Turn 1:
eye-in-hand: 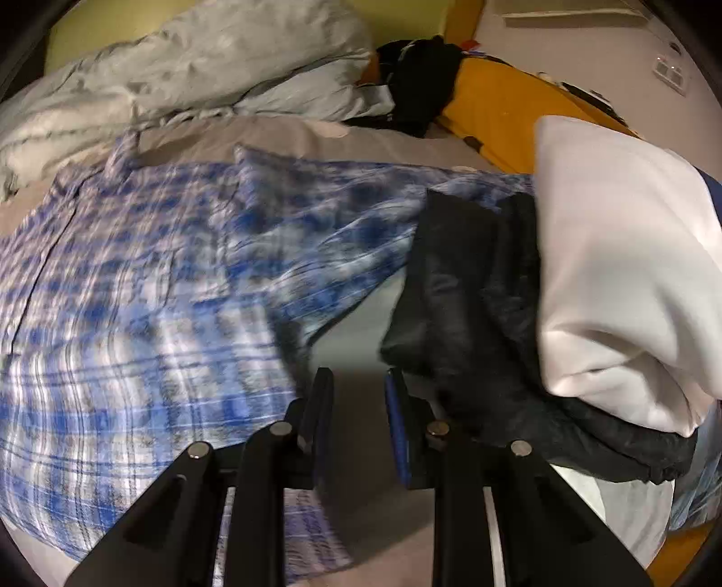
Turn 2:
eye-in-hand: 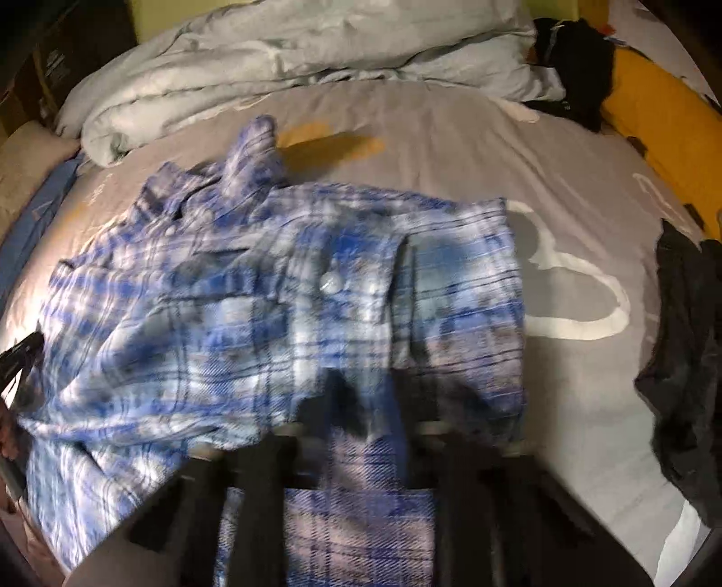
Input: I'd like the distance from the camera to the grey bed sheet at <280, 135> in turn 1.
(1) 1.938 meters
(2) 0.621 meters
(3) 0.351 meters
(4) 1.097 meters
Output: 3
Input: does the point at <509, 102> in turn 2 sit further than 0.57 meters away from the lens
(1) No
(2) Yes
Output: 1
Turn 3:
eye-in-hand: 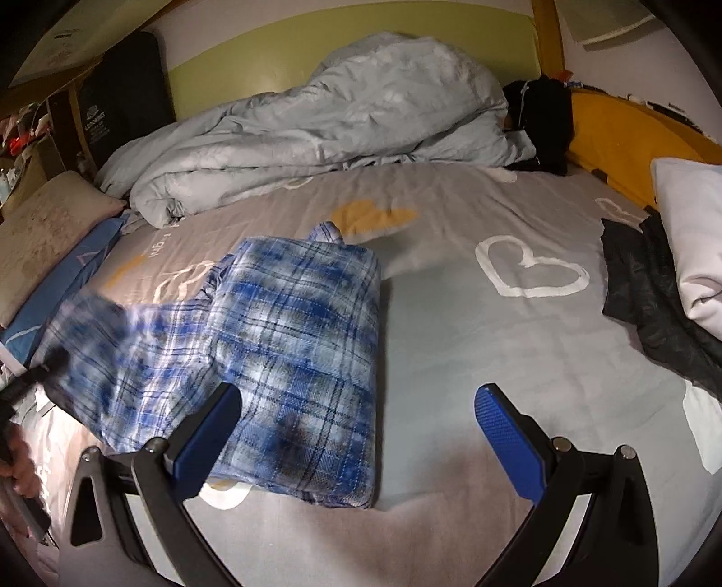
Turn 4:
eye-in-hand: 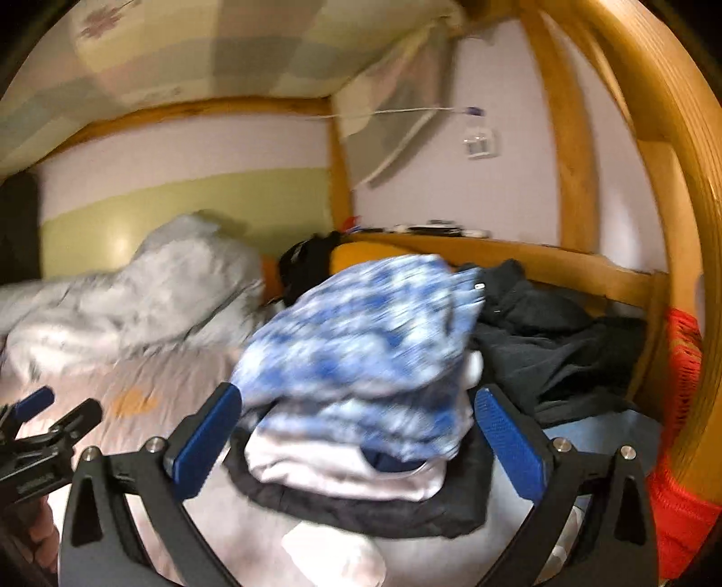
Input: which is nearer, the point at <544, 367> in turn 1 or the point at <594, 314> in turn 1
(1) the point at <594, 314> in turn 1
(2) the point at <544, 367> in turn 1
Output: 1
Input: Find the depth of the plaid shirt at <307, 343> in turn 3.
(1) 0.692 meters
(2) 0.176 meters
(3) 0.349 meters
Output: 2
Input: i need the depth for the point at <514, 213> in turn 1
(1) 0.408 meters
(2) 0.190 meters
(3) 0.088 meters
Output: 2
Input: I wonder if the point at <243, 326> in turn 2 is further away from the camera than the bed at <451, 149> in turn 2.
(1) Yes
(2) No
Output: 2
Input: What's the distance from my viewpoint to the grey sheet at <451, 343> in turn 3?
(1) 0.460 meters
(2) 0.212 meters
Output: 2
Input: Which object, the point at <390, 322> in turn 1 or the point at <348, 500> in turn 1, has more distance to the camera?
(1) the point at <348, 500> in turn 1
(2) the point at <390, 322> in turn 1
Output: 2
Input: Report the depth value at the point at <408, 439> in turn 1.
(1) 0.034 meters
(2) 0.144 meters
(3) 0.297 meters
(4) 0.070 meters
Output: 4
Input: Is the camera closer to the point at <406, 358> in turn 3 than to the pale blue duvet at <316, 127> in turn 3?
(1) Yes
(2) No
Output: 1
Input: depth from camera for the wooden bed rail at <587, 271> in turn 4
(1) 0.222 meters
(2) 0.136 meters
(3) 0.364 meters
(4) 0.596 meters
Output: 3
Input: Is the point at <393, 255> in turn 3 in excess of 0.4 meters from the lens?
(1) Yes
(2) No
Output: 2
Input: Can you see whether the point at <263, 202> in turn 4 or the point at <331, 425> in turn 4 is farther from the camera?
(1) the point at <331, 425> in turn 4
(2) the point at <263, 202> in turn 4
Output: 2
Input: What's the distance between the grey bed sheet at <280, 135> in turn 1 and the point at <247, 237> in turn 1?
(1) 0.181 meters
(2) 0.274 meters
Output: 2
